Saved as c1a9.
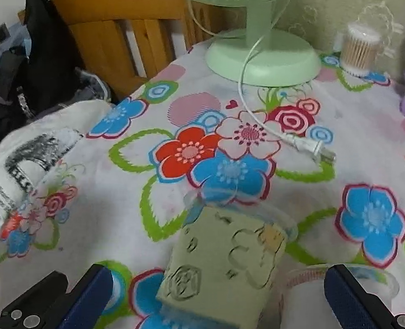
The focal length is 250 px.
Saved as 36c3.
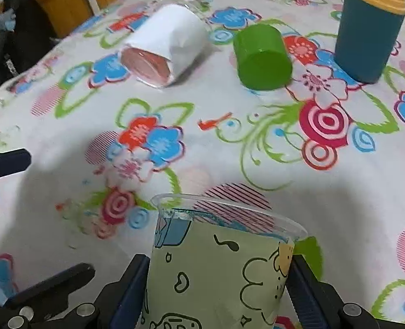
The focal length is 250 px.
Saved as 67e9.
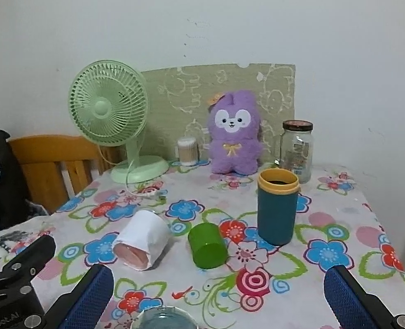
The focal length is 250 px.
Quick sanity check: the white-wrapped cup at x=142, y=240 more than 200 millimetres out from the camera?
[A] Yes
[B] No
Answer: A
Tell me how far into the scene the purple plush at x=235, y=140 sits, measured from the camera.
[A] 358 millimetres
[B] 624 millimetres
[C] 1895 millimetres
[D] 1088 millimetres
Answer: B
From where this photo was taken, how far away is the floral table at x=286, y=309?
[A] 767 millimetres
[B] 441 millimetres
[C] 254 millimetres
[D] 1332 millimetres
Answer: C
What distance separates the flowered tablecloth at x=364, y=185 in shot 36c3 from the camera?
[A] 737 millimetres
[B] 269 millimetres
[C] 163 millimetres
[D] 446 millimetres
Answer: C
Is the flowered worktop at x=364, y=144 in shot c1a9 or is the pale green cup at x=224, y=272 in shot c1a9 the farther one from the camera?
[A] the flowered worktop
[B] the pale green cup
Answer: A
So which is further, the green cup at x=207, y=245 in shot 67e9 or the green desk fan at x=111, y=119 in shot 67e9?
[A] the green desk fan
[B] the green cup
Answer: A
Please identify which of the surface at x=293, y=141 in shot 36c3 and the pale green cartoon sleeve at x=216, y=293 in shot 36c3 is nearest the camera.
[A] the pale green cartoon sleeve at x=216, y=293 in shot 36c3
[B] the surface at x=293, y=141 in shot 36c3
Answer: A
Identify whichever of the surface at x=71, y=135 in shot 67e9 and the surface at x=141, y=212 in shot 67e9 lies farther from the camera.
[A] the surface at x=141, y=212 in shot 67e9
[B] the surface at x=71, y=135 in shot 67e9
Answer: B
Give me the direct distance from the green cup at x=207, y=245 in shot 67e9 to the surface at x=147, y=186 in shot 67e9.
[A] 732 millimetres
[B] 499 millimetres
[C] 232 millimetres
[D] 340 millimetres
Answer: D
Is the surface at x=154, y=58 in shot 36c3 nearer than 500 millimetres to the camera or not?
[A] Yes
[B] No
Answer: A
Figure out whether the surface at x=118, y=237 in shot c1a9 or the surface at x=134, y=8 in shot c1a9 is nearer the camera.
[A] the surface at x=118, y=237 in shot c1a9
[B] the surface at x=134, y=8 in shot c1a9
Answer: A
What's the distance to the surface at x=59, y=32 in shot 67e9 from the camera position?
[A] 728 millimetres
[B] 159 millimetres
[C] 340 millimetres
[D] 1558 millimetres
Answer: A
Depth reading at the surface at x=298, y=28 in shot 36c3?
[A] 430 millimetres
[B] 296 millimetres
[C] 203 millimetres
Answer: B
